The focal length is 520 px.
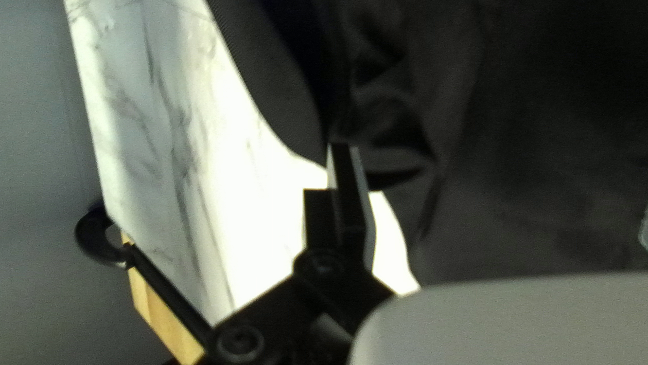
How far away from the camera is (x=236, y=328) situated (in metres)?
0.093

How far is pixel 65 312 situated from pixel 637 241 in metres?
0.702

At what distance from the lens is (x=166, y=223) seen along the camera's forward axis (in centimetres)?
49.5

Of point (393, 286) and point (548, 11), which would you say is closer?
point (548, 11)

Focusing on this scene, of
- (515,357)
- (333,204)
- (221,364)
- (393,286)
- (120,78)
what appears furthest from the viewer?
(120,78)

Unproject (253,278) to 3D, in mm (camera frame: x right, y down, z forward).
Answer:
(-54, 73, 404)

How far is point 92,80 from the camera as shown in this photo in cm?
50.3

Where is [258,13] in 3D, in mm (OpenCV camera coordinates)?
(-27, -70, 214)

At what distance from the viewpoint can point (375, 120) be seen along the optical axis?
18.7cm

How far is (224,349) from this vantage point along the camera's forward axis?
0.090 m

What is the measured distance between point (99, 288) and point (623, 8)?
2.358 feet

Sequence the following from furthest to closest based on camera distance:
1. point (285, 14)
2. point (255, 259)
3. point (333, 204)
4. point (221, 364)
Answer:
point (255, 259), point (285, 14), point (333, 204), point (221, 364)

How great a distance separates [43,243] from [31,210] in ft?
0.167

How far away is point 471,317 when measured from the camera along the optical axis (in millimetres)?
74

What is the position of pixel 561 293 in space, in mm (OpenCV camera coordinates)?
(34, 16, 78)

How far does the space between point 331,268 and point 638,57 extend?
88 mm

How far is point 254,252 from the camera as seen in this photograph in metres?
0.387

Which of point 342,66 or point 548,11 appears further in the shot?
point 342,66

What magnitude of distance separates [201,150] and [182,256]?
0.491 feet

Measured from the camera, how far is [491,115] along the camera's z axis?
152 mm

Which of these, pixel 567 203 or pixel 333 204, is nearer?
pixel 333 204

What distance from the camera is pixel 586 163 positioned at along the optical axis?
146 mm

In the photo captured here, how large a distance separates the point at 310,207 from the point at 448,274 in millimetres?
96
